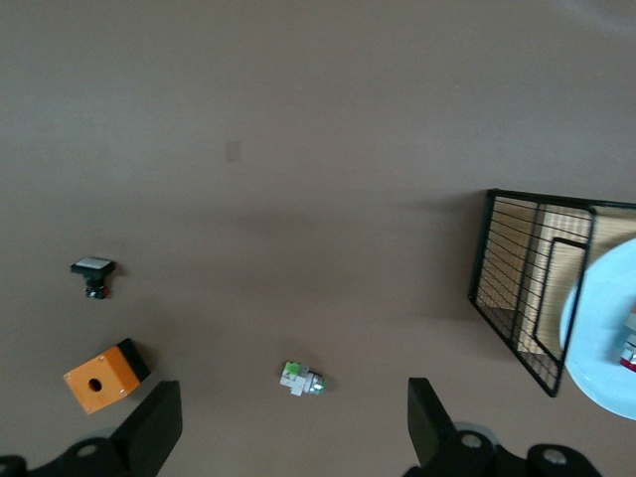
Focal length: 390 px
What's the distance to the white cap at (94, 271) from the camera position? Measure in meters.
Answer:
Looks like 0.567 meters.
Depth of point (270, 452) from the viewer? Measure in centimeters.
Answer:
Its depth is about 62.6 centimeters.
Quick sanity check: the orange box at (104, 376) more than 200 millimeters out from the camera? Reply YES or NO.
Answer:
YES
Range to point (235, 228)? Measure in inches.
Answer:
Close to 22.1 inches.
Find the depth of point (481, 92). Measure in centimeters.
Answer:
It's 49.1 centimeters away.
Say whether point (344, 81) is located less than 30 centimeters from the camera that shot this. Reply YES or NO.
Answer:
NO
